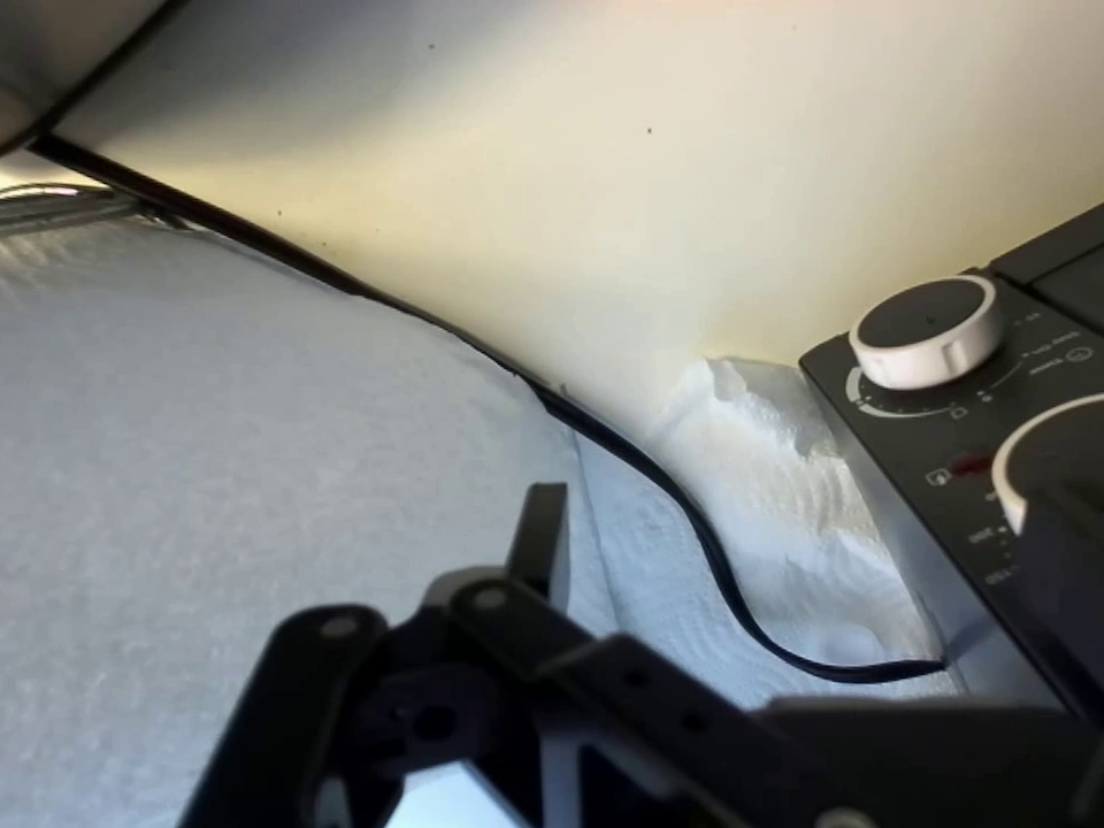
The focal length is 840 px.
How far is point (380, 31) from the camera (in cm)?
27.3
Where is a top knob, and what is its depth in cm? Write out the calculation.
Position in the image: (927, 335)
Edge pixels: (857, 358), (997, 311)
Apparent size = √((997 − 857)² + (358 − 311)²) = 148 px
Physical size ≈ 3.9 cm
Distance from the camera = focal length × physical size ÷ apparent size = 840 × 3.9 ÷ 148 = 22.1 cm
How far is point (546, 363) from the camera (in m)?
0.313
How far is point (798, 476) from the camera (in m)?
0.314
